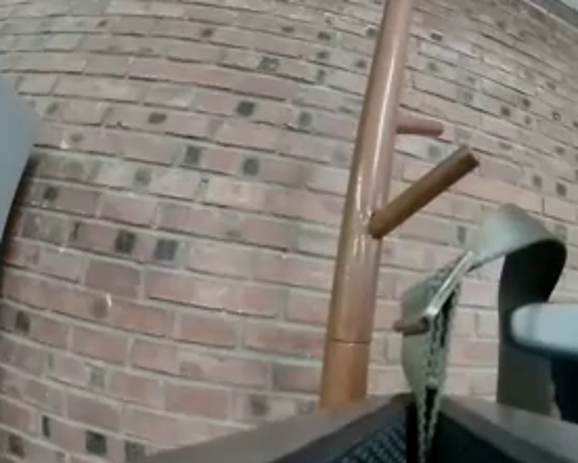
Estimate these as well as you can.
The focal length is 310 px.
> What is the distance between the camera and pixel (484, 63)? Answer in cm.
67.5cm.
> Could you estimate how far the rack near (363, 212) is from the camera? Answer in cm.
22.8cm.
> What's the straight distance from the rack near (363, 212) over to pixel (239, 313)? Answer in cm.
38.4cm.
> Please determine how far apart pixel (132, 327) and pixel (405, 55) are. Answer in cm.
57.8cm.
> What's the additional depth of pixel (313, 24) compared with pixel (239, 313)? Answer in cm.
15.1cm.
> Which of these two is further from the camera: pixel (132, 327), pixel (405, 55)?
Pixel (132, 327).
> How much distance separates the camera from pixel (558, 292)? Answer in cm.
51.4cm.
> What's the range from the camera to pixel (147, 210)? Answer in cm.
60.6cm.
